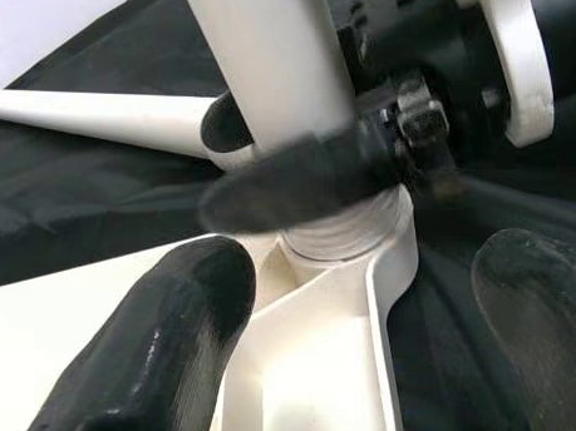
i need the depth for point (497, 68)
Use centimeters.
Estimated at 12.7 centimeters.

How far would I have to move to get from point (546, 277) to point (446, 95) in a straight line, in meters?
I get 0.077 meters.

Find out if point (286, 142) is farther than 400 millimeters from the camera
No.

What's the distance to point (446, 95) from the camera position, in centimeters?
Close to 13.6 centimeters.

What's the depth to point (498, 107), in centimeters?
Roughly 13.2 centimeters from the viewpoint.

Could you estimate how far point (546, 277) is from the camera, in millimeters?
About 72 millimeters from the camera.

